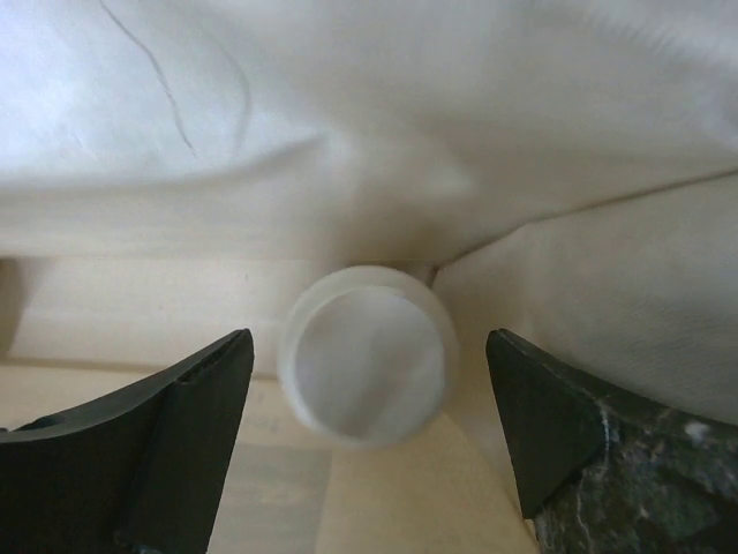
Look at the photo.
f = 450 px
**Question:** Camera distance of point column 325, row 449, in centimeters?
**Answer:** About 23.4 cm

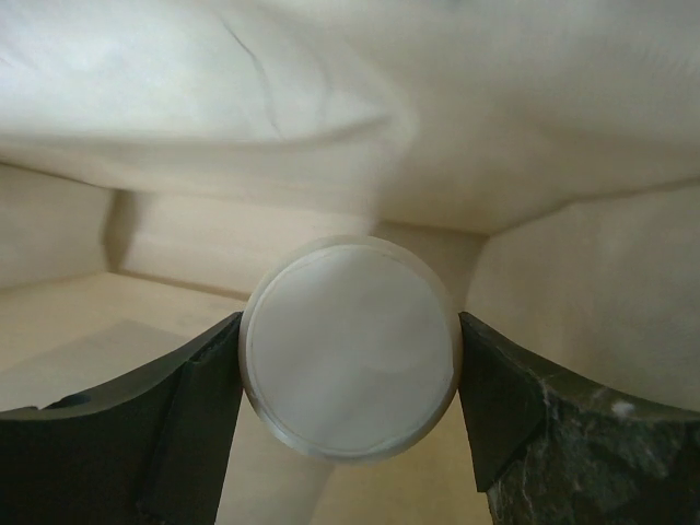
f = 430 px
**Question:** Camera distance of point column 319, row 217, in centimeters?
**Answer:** About 31.0 cm

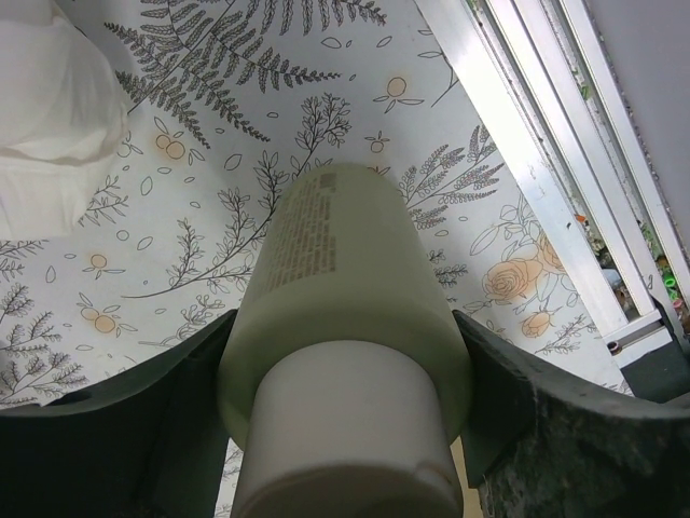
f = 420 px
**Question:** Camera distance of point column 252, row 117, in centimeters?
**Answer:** About 19.1 cm

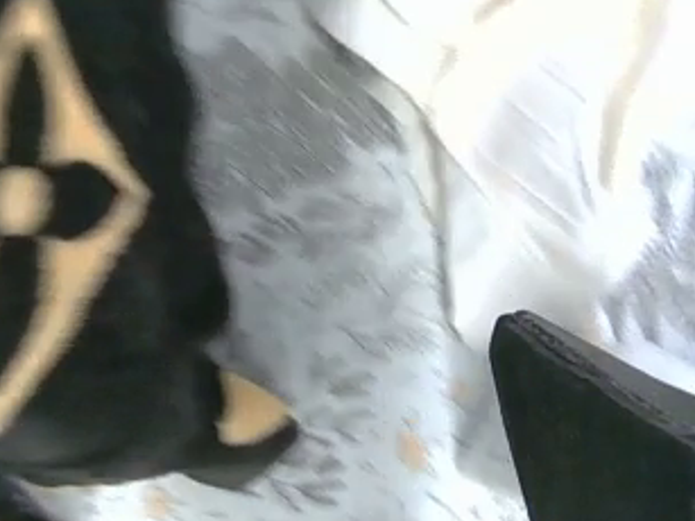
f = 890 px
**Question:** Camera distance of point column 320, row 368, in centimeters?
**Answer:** About 48.7 cm

